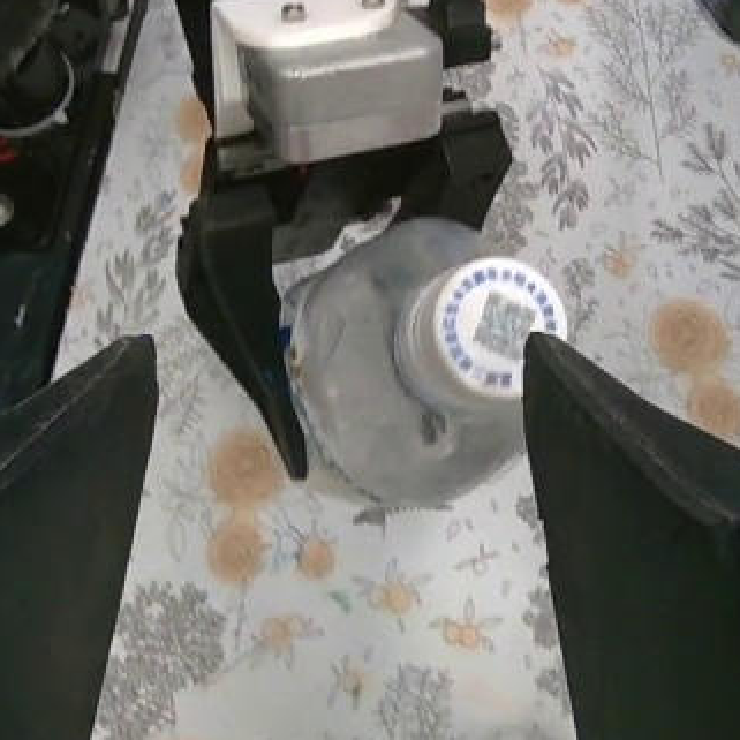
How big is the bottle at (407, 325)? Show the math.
Physical span ≈ 6.6 cm
Edges: (358, 245), (497, 470)
Span in pixels = sqrt((497 - 358)^2 + (470 - 245)^2) = 264 px
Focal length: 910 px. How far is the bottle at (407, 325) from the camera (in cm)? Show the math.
Depth = focal length * physical span / span in pixels = 910 * 6.6 / 264 = 22.8 cm
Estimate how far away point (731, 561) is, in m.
0.069
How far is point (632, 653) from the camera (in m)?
0.092
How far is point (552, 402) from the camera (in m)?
0.128
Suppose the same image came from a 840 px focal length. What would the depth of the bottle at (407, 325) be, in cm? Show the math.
Depth = focal length * physical span / span in pixels = 840 * 6.6 / 264 = 21.0 cm
